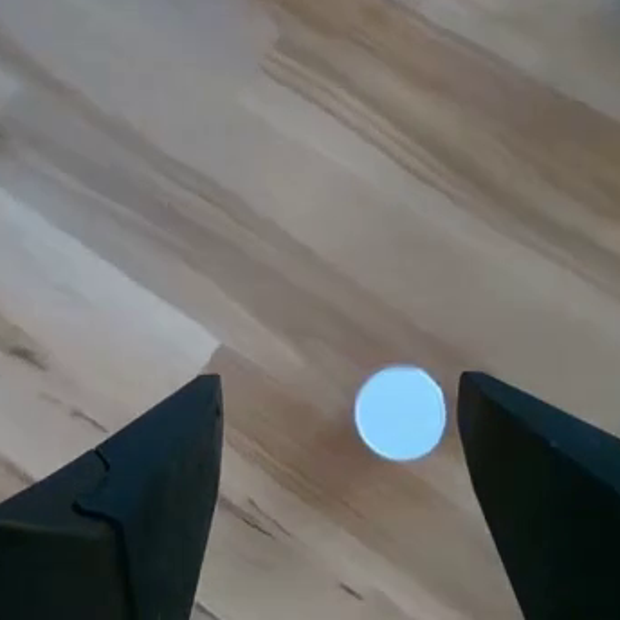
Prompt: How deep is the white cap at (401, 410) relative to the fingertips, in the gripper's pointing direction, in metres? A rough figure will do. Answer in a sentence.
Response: The gripper's remaining advance to be level with the white cap at (401, 410) is 0.05 m.

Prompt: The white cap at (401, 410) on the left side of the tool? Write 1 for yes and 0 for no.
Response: 0

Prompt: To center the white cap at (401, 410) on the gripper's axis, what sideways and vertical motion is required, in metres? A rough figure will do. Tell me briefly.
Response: Move the gripper 0.02 m right and 0.03 m down.

